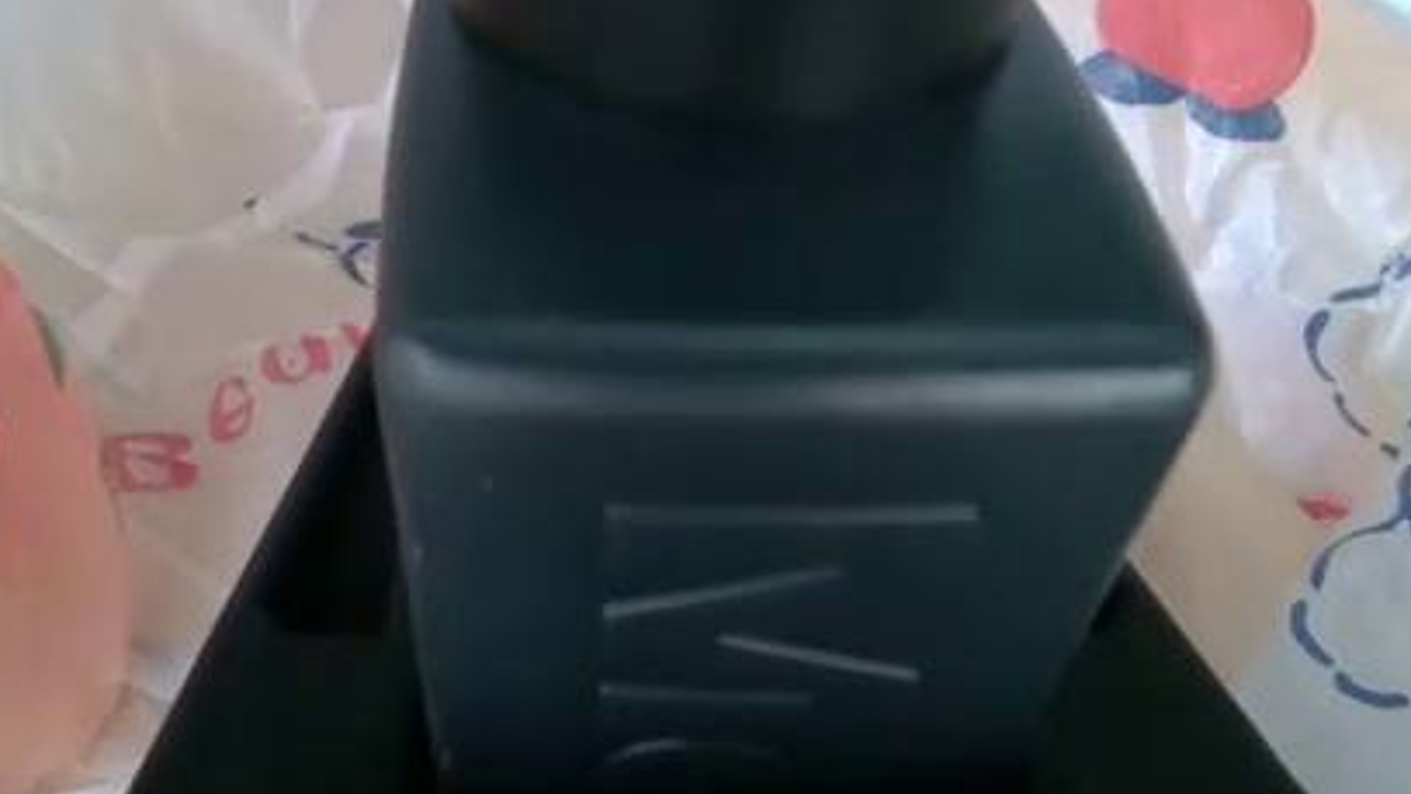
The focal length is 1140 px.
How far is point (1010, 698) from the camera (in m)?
0.063
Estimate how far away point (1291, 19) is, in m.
0.145
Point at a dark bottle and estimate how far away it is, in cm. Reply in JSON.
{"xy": [795, 338], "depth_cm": 5.0}
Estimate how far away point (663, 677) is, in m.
0.062
